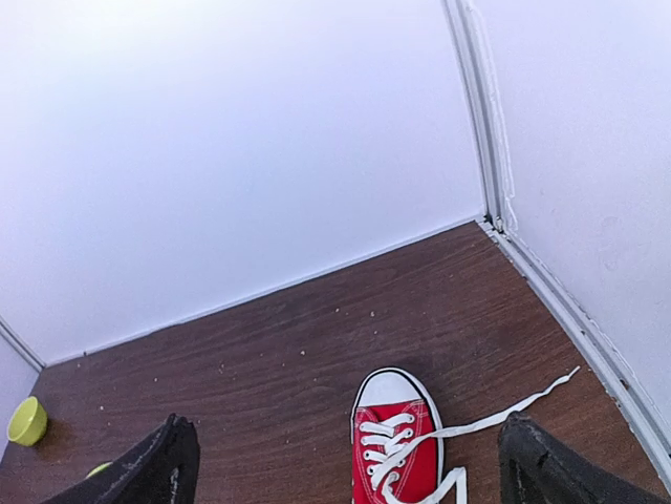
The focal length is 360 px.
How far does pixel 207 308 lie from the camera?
0.660 meters

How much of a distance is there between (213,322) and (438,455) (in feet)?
1.524

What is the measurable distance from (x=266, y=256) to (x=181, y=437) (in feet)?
1.770

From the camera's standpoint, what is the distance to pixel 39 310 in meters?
0.624

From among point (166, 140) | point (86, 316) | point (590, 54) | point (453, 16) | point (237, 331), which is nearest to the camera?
point (590, 54)

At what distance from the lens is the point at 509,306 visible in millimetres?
423

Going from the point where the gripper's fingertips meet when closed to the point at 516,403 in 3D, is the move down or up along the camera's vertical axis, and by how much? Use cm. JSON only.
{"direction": "down", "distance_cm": 10.6}

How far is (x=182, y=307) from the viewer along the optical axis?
0.655 meters

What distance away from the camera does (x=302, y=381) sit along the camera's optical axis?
0.442 metres

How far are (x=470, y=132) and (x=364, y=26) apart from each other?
240 millimetres

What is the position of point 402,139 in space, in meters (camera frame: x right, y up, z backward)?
(0.096, 0.173, -0.533)

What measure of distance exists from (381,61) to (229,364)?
508 mm

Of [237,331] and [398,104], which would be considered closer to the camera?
[398,104]

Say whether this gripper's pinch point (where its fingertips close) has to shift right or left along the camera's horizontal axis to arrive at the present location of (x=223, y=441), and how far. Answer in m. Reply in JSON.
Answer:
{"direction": "left", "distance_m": 0.152}

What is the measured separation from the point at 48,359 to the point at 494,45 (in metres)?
1.202

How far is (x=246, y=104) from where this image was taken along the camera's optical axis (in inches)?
18.91

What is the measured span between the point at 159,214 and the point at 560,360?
62.3 centimetres

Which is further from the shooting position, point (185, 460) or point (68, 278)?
point (68, 278)

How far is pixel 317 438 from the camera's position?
1.204 feet

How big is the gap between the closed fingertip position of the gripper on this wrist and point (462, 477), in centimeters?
27.0

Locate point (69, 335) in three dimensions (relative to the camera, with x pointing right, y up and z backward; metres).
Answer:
(-0.657, -0.207, -0.671)

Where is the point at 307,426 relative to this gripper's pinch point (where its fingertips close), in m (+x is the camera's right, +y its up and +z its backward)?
(-0.041, -0.154, -0.291)

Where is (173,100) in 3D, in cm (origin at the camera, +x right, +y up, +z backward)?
(-25.0, 22.3, -46.0)

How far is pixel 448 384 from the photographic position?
369 mm

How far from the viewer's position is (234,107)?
0.481 m

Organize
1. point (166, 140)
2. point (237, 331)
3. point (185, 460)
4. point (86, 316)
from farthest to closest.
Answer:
point (86, 316), point (237, 331), point (166, 140), point (185, 460)

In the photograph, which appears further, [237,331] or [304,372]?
[237,331]
